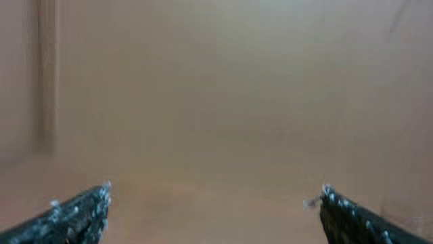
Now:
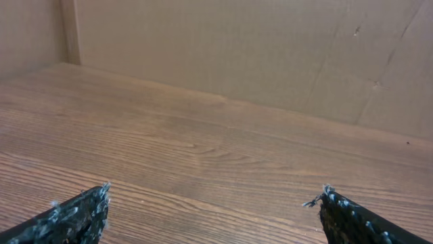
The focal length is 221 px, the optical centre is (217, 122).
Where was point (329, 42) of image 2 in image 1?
[277, 143]
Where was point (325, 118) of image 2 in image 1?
[282, 205]
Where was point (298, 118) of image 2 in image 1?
[258, 208]
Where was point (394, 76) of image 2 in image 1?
[331, 167]
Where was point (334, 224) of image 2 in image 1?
on the gripper
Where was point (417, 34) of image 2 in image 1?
[341, 137]
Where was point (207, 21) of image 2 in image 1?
[175, 126]
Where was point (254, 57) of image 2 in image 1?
[216, 155]
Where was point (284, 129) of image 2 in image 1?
[246, 224]
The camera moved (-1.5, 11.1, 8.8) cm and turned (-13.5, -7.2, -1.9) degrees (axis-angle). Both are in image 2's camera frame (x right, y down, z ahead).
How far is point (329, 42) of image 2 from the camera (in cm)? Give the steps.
In image 1: (277, 143)
Lens distortion: small
Corrected for the turn = (277, 143) rotated by (13.5, 7.2, 1.9) degrees = (309, 93)
Parallax in y = 93 − 42 = 51 px
Pixels from centre = 93 − 122 = -29 px
Depth = (focal length × move down − pixels from centre × move ahead) / parallax = (221 × 11.1 − (-29) × 8.8) / 51 = (2453.1 − (-255.2)) / 51 = 2708.3 / 51 = 53.1 cm
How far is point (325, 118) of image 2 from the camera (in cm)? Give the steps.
In image 1: (282, 205)
Lens distortion: small
Corrected for the turn = (282, 205) rotated by (13.5, 7.2, 1.9) degrees = (307, 154)
Parallax in y = 154 − 118 = 36 px
Pixels from centre = 154 − 122 = 32 px
Depth = (focal length × move down − pixels from centre × move ahead) / parallax = (221 × 11.1 − 32 × 8.8) / 36 = (2453.1 − 281.6) / 36 = 2171.5 / 36 = 60.3 cm
